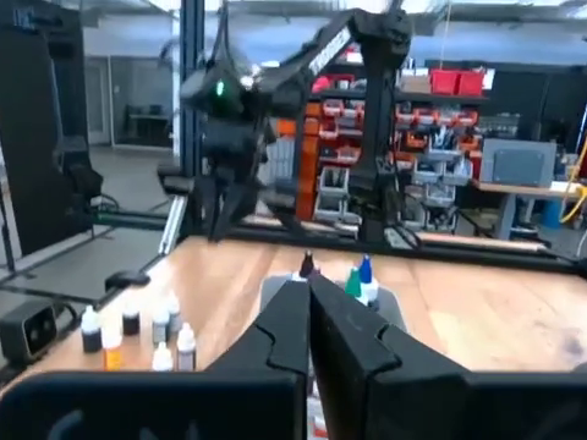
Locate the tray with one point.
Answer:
(273, 289)

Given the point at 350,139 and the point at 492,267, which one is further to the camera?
the point at 350,139

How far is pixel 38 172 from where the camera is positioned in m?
2.537

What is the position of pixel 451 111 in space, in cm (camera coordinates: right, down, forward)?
(84.6, -58.1, 218.0)

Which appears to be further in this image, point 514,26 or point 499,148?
point 514,26

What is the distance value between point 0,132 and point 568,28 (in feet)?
16.977

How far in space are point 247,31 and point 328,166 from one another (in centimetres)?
264.1

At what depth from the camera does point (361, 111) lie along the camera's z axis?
229.8 cm

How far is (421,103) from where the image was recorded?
2.201 m

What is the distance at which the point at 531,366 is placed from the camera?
0.446 m

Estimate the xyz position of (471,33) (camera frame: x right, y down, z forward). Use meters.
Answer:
(1.857, -1.956, 4.258)

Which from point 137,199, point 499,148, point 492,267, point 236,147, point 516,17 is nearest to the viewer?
point 236,147

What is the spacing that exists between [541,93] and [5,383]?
5.157 m

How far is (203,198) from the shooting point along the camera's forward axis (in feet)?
1.585

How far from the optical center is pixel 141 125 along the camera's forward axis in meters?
4.668

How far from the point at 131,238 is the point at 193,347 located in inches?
123.11

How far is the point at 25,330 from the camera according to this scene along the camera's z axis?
358 mm

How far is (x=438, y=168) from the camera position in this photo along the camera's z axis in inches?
87.62
